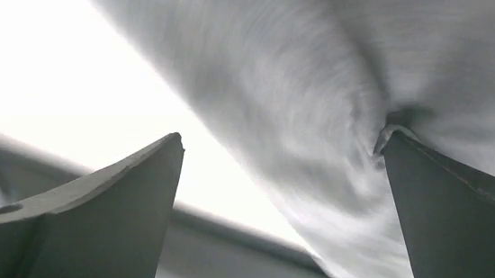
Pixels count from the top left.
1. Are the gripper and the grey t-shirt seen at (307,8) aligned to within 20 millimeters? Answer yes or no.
No
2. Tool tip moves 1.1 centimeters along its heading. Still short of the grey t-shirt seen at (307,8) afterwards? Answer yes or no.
Yes
